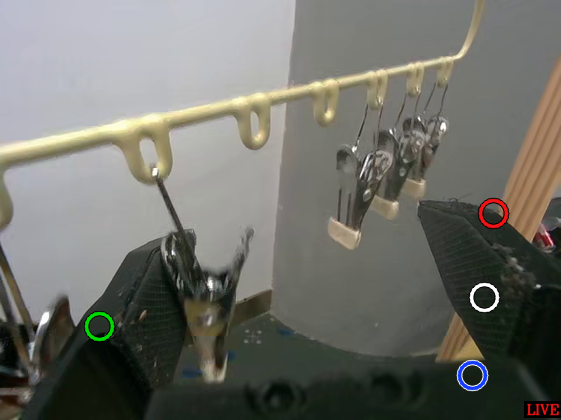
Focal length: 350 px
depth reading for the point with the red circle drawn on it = 83mm
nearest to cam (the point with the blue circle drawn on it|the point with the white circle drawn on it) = the point with the blue circle drawn on it
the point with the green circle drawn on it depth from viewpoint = 64mm
